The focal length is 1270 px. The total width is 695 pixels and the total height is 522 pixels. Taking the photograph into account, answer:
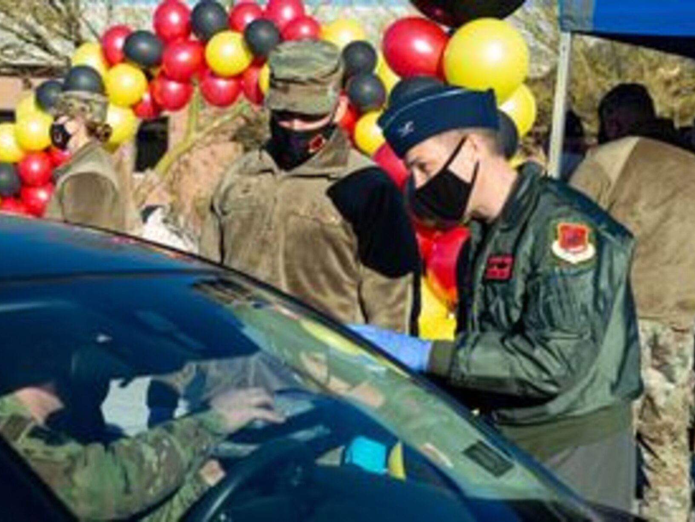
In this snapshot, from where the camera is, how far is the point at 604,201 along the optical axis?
519 centimetres

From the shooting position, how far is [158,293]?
87.3 inches

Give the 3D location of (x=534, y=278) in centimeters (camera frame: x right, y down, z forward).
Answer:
(41, 4, 278)

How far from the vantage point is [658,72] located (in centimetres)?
1699

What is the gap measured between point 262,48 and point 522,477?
16.1ft

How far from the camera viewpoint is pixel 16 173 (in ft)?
25.1

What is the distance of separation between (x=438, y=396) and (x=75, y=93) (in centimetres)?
299

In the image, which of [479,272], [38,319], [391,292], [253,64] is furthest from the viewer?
[253,64]

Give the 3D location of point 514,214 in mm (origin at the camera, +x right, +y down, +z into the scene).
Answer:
(374, -104, 2839)

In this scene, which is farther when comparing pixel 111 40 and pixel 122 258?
pixel 111 40

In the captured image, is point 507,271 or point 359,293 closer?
point 507,271

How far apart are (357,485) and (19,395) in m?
0.68

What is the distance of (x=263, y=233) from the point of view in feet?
12.2

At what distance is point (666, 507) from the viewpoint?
5.09 meters

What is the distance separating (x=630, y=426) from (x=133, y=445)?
1.42 m

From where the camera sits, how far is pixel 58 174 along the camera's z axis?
4866 millimetres

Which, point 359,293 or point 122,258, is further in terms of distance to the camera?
point 359,293

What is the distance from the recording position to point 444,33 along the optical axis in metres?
5.91

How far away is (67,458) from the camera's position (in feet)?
6.12

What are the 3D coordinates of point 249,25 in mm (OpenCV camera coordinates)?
(-544, -1309, 7047)

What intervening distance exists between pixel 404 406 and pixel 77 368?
2.37ft

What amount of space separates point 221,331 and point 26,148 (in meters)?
5.48

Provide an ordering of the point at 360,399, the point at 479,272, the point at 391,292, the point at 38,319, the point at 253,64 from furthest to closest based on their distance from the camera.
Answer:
1. the point at 253,64
2. the point at 391,292
3. the point at 479,272
4. the point at 360,399
5. the point at 38,319
